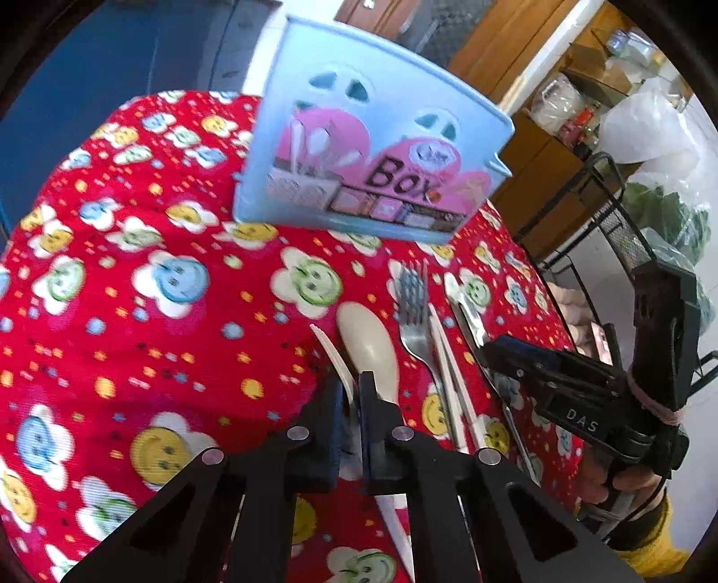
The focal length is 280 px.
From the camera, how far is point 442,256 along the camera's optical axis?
0.218 meters

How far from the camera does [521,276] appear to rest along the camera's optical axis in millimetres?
274

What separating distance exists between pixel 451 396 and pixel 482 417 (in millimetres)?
35

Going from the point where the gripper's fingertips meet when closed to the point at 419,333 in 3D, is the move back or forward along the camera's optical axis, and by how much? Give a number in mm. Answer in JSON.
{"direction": "forward", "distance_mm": 45}

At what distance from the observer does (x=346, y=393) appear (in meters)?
0.113

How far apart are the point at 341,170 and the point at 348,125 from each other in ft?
0.096

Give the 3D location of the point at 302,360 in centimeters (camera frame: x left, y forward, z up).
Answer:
(2.6, 13.6, -2.7)

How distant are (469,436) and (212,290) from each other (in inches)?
6.78

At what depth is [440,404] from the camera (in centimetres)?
15.5

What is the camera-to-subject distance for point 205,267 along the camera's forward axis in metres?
0.126

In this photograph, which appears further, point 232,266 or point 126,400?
point 232,266

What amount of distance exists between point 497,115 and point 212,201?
0.203 m

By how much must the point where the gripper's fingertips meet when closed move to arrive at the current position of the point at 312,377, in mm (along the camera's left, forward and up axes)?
(20, 4, 0)

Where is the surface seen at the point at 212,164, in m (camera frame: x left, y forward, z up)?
(0.121, 0.192, 0.123)

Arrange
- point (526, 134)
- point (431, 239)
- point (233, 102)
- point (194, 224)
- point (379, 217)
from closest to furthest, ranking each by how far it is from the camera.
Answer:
1. point (194, 224)
2. point (379, 217)
3. point (431, 239)
4. point (233, 102)
5. point (526, 134)

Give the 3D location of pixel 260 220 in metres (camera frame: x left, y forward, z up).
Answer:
(0.062, 0.170, 0.058)

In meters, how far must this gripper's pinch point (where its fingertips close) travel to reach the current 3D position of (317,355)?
0.023

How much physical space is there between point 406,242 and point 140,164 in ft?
0.778

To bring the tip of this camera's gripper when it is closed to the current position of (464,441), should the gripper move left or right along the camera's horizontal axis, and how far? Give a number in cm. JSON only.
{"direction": "right", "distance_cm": 6.7}

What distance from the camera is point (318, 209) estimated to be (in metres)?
0.171

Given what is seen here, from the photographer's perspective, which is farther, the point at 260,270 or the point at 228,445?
the point at 260,270

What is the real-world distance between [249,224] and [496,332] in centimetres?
20.9

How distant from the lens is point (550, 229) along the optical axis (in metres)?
0.677

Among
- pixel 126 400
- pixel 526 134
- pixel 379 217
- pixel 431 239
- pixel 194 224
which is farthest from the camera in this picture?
pixel 526 134

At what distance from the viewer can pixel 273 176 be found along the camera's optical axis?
0.143 meters

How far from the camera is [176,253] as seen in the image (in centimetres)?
12.6

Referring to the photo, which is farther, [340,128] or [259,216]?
[259,216]
